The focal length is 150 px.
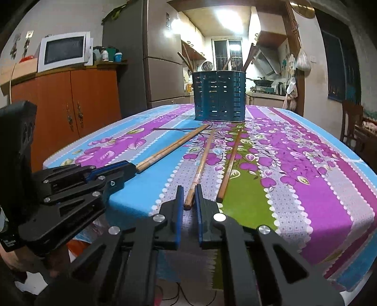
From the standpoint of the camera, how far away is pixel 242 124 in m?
0.349

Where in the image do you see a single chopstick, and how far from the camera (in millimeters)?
[203, 162], 183 millimeters

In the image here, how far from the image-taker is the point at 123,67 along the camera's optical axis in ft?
3.089

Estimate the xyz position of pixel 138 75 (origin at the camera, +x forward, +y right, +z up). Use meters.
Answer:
(0.925, -0.387, 0.609)

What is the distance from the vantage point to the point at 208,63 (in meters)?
3.055

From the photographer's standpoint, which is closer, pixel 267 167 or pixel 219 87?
pixel 267 167

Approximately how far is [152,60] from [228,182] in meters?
1.088

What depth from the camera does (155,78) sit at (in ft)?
3.138

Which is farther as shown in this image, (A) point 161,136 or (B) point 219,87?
(B) point 219,87

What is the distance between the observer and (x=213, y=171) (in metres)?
0.167

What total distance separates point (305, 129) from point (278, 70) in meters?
2.154

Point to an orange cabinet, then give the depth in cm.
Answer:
(70,103), 59.7 cm

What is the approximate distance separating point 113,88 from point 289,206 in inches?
46.07

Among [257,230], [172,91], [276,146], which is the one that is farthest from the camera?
[172,91]

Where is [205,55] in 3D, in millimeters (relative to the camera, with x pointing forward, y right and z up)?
(2846, 381, 2389)

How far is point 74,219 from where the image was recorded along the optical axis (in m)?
0.068

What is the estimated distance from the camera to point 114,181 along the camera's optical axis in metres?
0.133

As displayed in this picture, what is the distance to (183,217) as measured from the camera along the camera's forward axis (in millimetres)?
109

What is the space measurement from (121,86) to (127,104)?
17.2 centimetres
